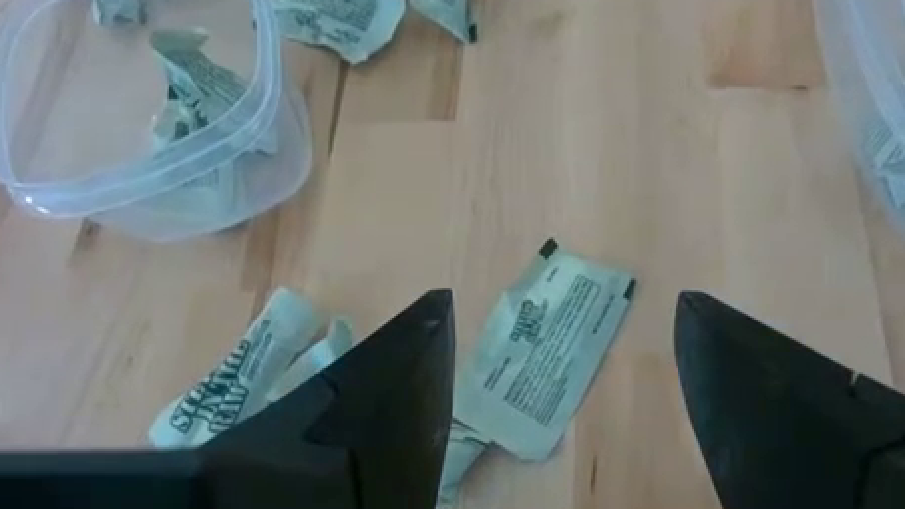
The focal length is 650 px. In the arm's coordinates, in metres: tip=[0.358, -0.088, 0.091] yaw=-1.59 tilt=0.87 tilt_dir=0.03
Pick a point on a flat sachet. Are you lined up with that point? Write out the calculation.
Flat sachet: pixel (543, 350)
Going straight down, the gripper lands at: (563, 418)
Offset right in the image ≈ -0.004 m
Offset up in the image ≈ 0.019 m
Image right, in the arm's axes = (cos(yaw), sin(yaw)) = (cos(-1.59), sin(-1.59)) = (-0.019, -1.000)
Image up, in the arm's axes = (-sin(yaw), cos(yaw)) = (1.000, -0.019)
Move = offset right · image right + offset up · image up = -0.004 · (-0.019, -1.000) + 0.019 · (1.000, -0.019) = (0.019, 0.004) m
Target = tip + move = (0.358, -0.088) + (0.019, 0.004) = (0.377, -0.084) m
Length of the move = √(0.019² + 0.004²) = 0.019 m
Lined up (within 0.02 m)? 0.019 < 0.02, so yes
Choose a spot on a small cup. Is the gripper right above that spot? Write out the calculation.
Small cup: pixel (146, 82)
Going straight down, the gripper lands at: (563, 418)
Offset right in the image ≈ -0.157 m
Offset up in the image ≈ 0.128 m
Image right, in the arm's axes = (cos(yaw), sin(yaw)) = (cos(-1.59), sin(-1.59)) = (-0.019, -1.000)
Image up, in the arm's axes = (-sin(yaw), cos(yaw)) = (1.000, -0.019)
Move = offset right · image right + offset up · image up = -0.157 · (-0.019, -1.000) + 0.128 · (1.000, -0.019) = (0.131, 0.155) m
Target = tip + move = (0.358, -0.088) + (0.131, 0.155) = (0.489, 0.067) m
Length of the move = √(0.131² + 0.155²) = 0.203 m
Lined up (within 0.02 m)? 0.203 ≥ 0.02, so no
